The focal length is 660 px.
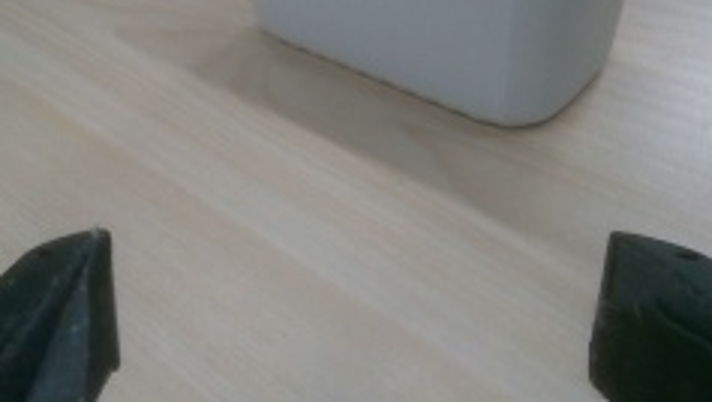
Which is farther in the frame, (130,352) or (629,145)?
(629,145)

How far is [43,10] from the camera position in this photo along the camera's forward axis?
1.075 feet

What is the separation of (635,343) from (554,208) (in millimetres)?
126

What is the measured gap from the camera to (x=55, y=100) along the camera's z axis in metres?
0.277

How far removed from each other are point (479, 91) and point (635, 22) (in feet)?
0.295

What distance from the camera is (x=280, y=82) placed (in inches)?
10.59

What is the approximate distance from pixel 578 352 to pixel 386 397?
0.053m

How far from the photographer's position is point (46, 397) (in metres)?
0.070

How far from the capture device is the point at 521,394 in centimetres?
17.4

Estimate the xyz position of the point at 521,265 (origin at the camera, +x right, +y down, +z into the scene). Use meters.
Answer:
(0.049, 0.019, 0.200)

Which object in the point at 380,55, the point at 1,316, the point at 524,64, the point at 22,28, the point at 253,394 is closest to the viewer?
the point at 1,316

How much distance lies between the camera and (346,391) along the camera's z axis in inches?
6.98

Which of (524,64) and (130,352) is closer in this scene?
(130,352)

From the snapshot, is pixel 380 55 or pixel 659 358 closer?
pixel 659 358

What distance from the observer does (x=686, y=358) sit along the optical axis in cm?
8.2

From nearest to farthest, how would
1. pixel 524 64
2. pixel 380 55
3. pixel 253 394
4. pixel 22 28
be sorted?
pixel 253 394 → pixel 524 64 → pixel 380 55 → pixel 22 28

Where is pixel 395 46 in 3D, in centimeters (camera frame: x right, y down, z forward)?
(1.3, -5.5, 23.9)

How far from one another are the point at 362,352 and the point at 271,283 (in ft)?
0.123

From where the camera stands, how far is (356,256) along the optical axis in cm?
20.7

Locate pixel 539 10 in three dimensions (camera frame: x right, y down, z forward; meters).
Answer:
(0.053, -0.056, 0.198)

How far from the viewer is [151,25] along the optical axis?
1.012 feet

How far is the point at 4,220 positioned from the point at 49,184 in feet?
0.070

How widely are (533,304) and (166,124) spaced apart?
0.510 ft
